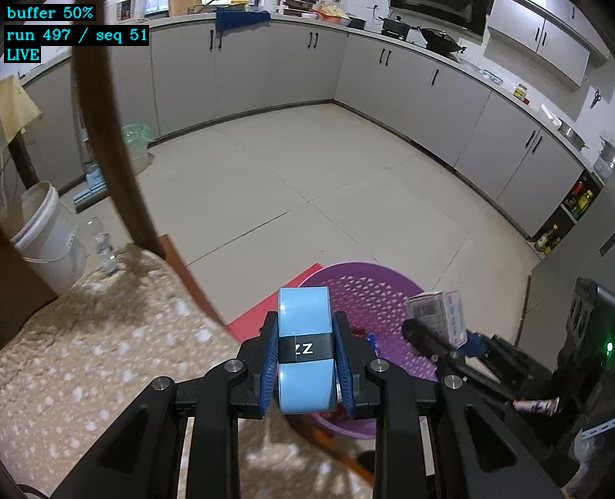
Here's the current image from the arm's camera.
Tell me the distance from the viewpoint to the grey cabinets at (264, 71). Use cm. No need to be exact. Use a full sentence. The depth of the grey cabinets at (264, 71) is 131 centimeters.
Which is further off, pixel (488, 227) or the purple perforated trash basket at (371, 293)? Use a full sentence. Between pixel (488, 227) and the purple perforated trash basket at (371, 293), the more distant from the lens is pixel (488, 227).
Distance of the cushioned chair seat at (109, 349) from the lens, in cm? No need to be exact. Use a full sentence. The distance from the camera to the cushioned chair seat at (109, 349) comes out to 17 centimeters.
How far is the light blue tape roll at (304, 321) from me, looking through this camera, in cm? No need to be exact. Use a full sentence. Looking through the camera, the light blue tape roll at (304, 321) is about 11 centimeters away.
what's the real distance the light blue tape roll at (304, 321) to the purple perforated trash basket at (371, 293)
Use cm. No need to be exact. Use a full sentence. Measured in 3D, the distance from the light blue tape roll at (304, 321) to the purple perforated trash basket at (371, 293) is 26 centimeters.
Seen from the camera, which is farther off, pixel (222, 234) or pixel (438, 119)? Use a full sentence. Of pixel (222, 234) and pixel (438, 119), the one sitting further away is pixel (438, 119).
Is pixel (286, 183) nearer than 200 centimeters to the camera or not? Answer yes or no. Yes
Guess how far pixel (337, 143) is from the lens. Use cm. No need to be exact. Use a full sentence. The range from the camera to pixel (337, 143) is 141 centimeters.
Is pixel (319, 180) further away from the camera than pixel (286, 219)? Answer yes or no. Yes
